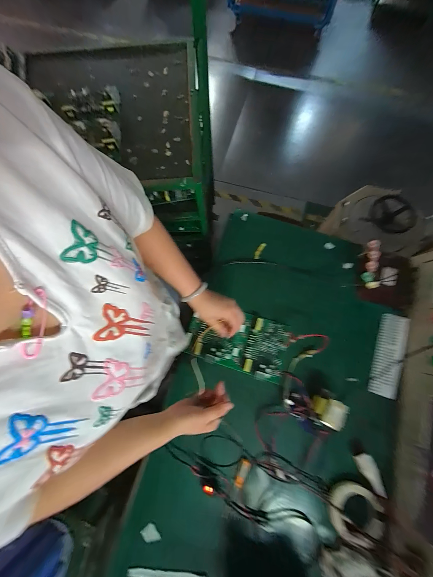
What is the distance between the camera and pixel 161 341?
364 mm

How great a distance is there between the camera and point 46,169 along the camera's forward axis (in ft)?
0.590

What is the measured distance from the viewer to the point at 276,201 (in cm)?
159.1

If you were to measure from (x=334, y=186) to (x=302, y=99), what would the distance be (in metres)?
0.929

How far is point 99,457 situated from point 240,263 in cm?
52.0

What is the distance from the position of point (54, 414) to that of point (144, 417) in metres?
0.239

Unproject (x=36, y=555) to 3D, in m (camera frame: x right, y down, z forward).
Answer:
(-0.329, 0.488, 0.400)

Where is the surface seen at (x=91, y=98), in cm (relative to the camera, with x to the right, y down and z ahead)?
(-35.1, -53.2, 61.3)

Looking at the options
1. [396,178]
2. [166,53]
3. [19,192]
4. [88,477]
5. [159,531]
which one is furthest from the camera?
[396,178]

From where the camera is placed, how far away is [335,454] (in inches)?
20.09

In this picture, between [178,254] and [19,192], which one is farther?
[178,254]

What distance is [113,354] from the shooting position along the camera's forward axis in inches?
9.80

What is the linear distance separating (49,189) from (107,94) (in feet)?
2.059

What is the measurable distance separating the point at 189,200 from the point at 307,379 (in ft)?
2.023

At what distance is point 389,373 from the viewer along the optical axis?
21.30 inches

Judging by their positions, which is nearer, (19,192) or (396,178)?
(19,192)

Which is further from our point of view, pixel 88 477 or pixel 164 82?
pixel 164 82

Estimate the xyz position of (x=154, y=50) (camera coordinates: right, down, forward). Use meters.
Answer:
(-0.192, -0.741, 0.681)

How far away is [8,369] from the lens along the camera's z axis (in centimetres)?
17.5

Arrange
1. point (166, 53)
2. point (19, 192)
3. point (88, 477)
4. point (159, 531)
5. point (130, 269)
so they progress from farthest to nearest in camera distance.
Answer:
1. point (166, 53)
2. point (159, 531)
3. point (88, 477)
4. point (130, 269)
5. point (19, 192)

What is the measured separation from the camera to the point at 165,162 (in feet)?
1.830

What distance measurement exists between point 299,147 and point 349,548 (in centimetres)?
211.9

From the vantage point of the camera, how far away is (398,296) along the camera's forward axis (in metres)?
0.600
